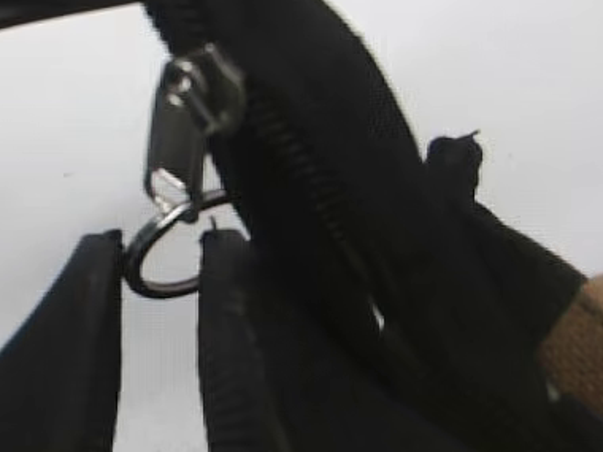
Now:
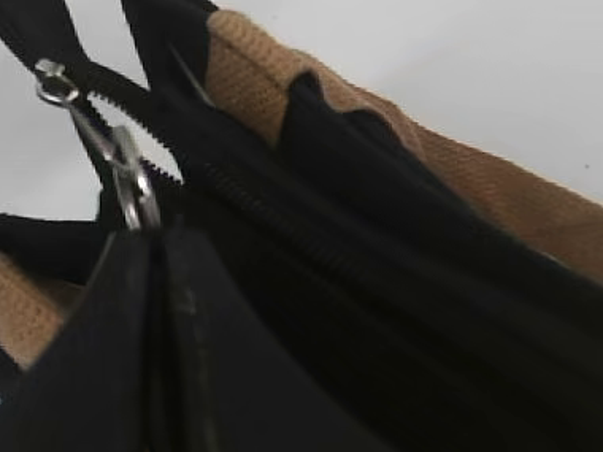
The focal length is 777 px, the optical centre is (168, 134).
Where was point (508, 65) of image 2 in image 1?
out of view
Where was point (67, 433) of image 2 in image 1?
on the gripper
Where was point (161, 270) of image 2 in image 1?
on the gripper
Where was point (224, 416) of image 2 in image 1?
on the gripper
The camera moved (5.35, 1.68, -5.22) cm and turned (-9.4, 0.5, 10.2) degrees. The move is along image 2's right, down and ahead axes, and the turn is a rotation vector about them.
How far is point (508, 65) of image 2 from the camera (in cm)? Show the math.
Same point in image 1: out of view, so can't triangulate
Depth ≈ 35.1 cm
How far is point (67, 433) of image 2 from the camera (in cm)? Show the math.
Same point in image 1: it moves with the camera, so can't triangulate
Depth ≈ 6.9 cm
